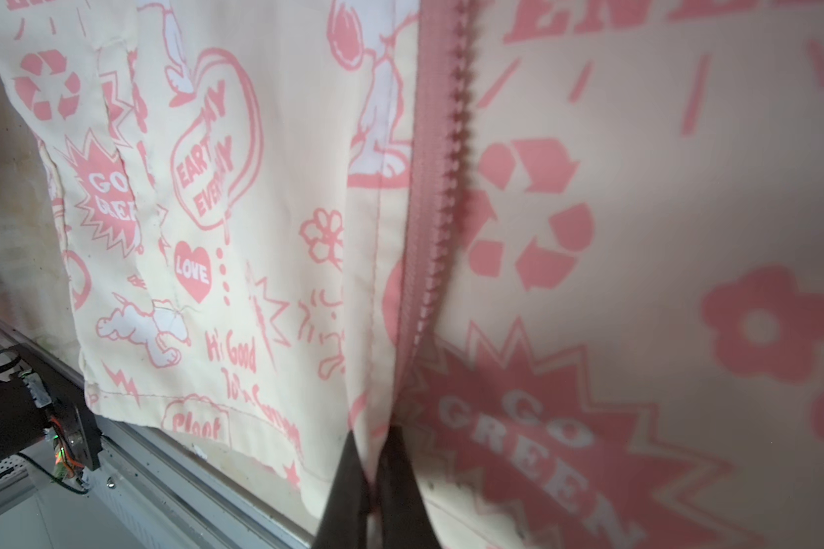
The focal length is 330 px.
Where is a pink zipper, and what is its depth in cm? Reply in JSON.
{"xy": [435, 26], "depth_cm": 6.3}
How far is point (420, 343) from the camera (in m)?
0.09
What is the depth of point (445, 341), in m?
0.09
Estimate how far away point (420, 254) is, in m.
0.08
